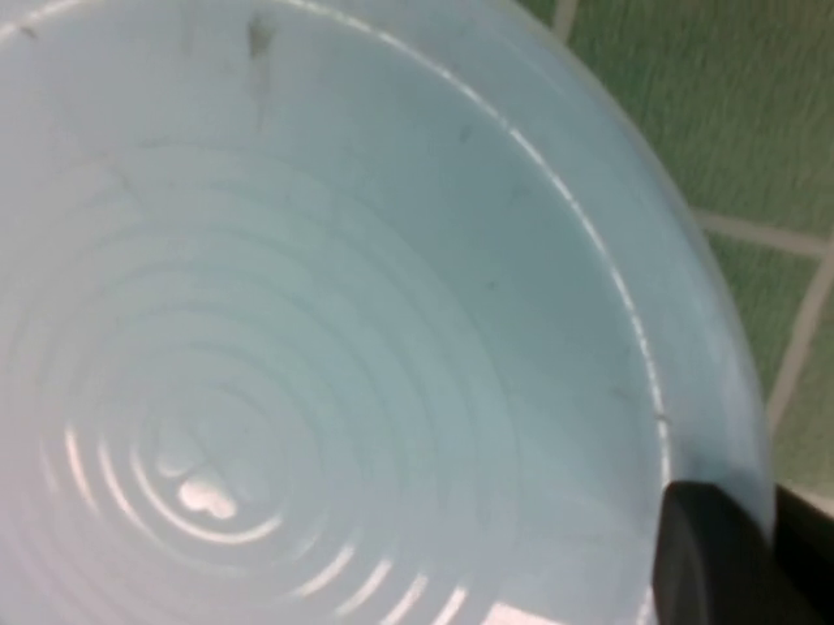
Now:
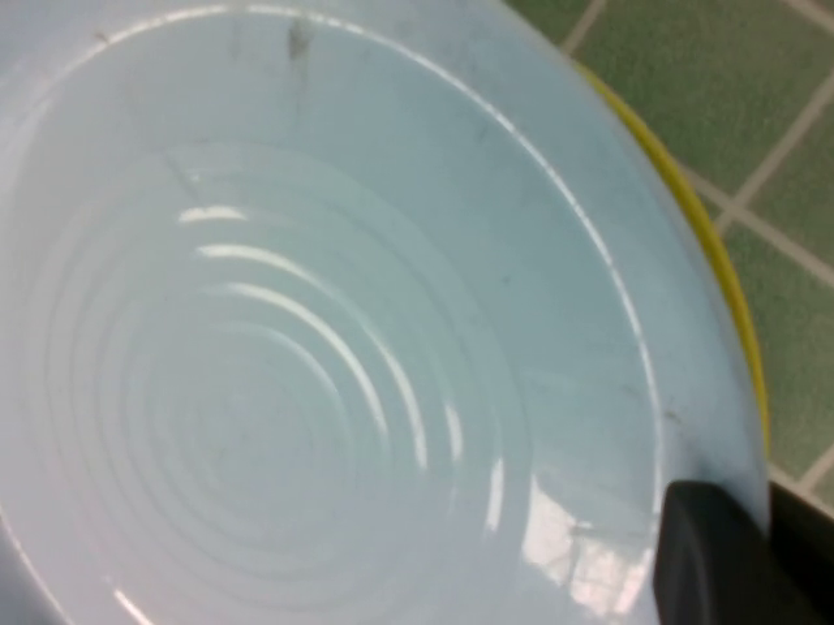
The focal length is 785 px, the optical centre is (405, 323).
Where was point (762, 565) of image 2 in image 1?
on the gripper
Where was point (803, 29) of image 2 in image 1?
out of view
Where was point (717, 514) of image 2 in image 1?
on the gripper
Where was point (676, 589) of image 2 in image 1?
on the gripper
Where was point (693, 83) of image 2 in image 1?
out of view
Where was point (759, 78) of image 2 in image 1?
out of view
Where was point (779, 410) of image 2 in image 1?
out of view
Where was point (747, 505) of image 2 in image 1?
on the gripper
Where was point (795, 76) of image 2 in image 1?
out of view
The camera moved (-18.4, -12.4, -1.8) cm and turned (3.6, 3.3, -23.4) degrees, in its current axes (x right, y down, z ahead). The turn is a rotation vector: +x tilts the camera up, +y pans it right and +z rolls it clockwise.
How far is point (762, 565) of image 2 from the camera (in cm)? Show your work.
Match in image 1: it moves with the camera, so can't triangulate
Depth ~ 8.7 cm
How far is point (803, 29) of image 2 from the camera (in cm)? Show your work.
Match in image 1: out of view, so can't triangulate
Depth ~ 18.3 cm
